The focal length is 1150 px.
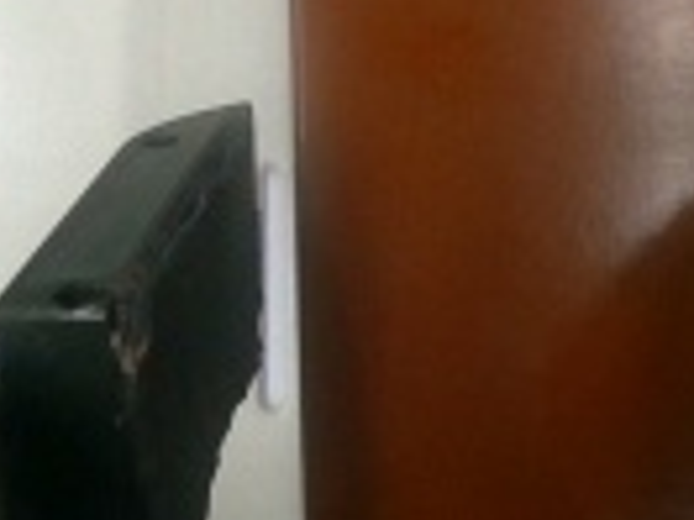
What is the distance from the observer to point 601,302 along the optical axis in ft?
0.374

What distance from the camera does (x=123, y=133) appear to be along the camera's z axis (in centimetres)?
16.9

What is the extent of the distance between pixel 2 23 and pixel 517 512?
0.106 metres

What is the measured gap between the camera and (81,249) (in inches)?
2.97

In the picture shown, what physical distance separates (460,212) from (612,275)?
1.7 centimetres

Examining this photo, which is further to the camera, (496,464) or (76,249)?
(496,464)

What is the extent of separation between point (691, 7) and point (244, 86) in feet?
0.246

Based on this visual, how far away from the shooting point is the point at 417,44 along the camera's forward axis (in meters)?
0.115

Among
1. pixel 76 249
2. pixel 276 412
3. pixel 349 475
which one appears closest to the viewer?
pixel 76 249

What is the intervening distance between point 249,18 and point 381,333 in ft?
0.245

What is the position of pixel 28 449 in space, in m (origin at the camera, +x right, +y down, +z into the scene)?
(-0.019, 0.011, 0.072)

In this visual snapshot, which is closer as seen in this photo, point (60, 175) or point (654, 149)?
point (654, 149)

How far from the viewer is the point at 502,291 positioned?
0.374 feet

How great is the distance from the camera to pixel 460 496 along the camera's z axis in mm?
113

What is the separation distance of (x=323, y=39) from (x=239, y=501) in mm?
75

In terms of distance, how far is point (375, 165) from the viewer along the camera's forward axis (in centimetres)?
11.4

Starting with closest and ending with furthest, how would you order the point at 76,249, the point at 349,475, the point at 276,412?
the point at 76,249 < the point at 349,475 < the point at 276,412

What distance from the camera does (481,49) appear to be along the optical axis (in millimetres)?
115

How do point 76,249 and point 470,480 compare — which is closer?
point 76,249

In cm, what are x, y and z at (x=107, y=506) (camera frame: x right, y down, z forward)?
(-1.4, 1.5, 7.3)

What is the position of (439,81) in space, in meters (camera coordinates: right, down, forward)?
(0.010, -0.018, 0.115)

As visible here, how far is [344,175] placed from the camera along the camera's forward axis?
0.114 m
